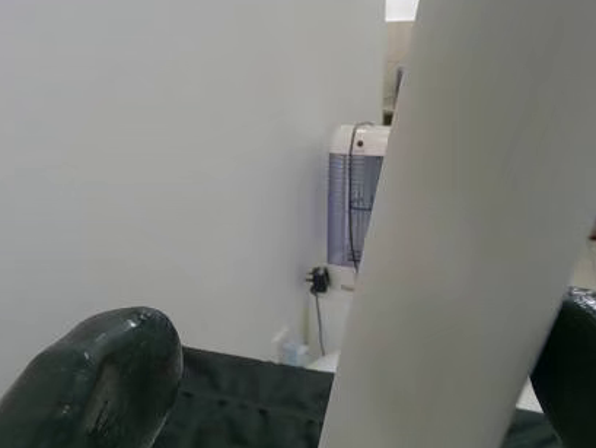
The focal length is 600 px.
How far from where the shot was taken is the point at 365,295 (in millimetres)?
88

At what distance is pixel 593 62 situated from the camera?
6.9 cm

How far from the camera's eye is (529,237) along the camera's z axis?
7.6 centimetres

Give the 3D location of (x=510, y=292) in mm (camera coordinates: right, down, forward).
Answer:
(28, 9, 79)

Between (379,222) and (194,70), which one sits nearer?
(379,222)

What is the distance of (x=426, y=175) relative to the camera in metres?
0.078

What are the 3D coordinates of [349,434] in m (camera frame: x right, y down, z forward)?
(0.008, 0.034, 0.094)

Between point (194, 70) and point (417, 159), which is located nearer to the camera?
point (417, 159)

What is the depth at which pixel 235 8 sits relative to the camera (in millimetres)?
891

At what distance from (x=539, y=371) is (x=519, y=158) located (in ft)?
0.115

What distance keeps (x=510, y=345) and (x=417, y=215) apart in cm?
2.3

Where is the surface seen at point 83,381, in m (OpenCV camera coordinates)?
(-0.025, 0.018, 0.068)

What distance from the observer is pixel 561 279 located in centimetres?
8.0

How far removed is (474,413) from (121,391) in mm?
50

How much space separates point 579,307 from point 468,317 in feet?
0.052

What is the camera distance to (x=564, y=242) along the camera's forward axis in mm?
77

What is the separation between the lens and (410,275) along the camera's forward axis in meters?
0.082

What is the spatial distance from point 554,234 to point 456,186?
0.014 metres

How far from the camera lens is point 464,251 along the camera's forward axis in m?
0.078
